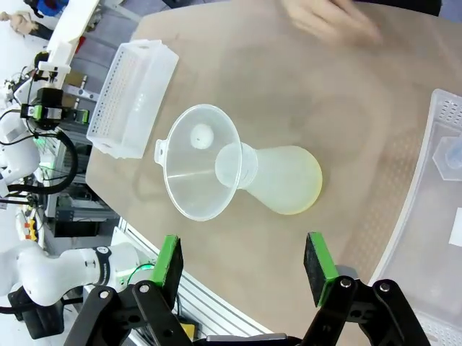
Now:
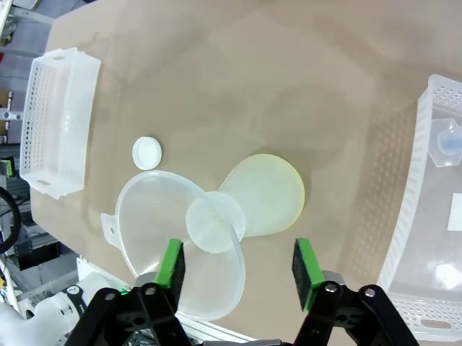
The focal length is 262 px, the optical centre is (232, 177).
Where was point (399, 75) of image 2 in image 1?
[418, 96]
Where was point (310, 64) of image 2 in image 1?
[344, 81]
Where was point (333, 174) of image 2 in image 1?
[349, 172]
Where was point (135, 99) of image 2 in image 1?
[202, 91]
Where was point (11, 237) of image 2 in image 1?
[64, 184]
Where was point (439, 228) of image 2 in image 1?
[440, 240]
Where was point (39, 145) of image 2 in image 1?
[110, 117]
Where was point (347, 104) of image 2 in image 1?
[369, 116]
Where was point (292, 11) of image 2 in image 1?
[337, 37]
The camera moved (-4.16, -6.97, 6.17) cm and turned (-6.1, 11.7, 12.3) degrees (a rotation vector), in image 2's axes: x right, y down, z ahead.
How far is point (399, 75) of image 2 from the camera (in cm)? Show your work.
Same point in image 1: (418, 96)
Lens distortion: too large to triangulate
Estimated depth: about 26.9 cm
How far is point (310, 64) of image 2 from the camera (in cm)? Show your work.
Same point in image 1: (344, 81)
Lens distortion: too large to triangulate
Estimated depth: about 31.0 cm
